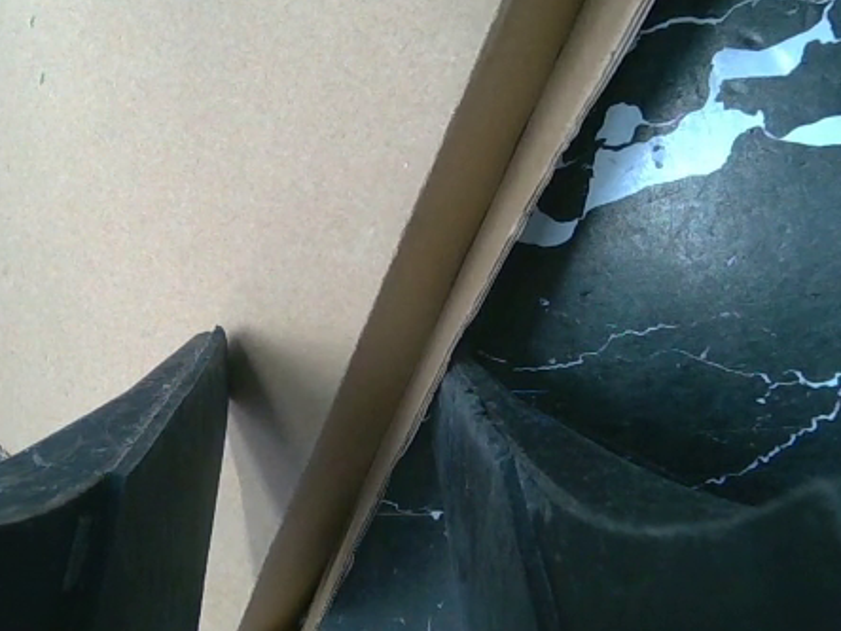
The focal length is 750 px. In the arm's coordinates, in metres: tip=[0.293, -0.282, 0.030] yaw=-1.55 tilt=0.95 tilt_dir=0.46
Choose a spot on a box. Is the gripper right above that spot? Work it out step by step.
Box: pixel (304, 50)
Spot straight below the gripper: (329, 362)
Gap right in the image: about 0.003 m
Gap up in the image: about 0.058 m
Image right, in the arm's axes = (cos(yaw), sin(yaw)) = (cos(-1.55), sin(-1.55)) = (0.021, -1.000)
Image up, in the arm's axes = (-sin(yaw), cos(yaw)) = (1.000, 0.021)
Move = gap right * image right + gap up * image up = 0.003 * (0.021, -1.000) + 0.058 * (1.000, 0.021) = (0.058, -0.002) m
New position = tip + move = (0.293, -0.282) + (0.058, -0.002) = (0.351, -0.284) m
Distance to move = sqrt(0.058^2 + (-0.002)^2) = 0.058 m
Lined up (within 0.02 m)? 0.058 >= 0.02, so no
